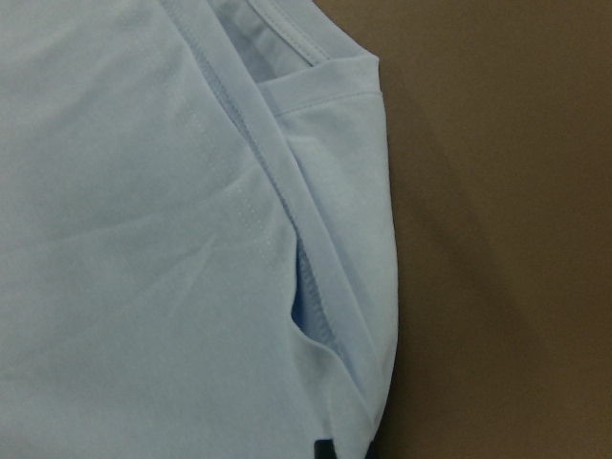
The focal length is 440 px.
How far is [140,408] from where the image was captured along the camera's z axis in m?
0.182

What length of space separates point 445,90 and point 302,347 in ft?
0.410

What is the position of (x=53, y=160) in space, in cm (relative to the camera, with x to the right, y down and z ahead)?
(-11.7, -3.1, 20.3)

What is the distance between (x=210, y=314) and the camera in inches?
7.31

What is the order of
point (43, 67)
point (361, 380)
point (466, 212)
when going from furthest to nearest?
point (43, 67)
point (466, 212)
point (361, 380)

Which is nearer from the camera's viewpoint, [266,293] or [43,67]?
[266,293]

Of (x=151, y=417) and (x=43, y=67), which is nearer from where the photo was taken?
(x=151, y=417)

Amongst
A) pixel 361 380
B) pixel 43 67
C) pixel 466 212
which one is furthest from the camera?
pixel 43 67

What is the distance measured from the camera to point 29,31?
21.2 centimetres

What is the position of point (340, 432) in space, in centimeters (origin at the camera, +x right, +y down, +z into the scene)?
(1.2, 7.4, 16.0)

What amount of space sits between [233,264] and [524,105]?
0.464ft

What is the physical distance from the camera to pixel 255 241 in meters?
0.188

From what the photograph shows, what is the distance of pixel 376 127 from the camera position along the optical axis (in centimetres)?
19.2

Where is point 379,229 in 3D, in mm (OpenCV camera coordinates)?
(30, 1, 184)

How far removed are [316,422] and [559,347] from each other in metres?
0.101

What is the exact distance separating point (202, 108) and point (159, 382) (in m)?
0.120

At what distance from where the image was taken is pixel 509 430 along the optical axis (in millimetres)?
174

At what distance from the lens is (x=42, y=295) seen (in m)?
0.196

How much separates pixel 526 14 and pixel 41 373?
0.861ft

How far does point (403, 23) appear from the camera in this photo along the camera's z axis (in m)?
0.198

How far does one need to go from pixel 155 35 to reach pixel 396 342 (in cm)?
17.5

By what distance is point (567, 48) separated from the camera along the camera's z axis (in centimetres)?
19.0
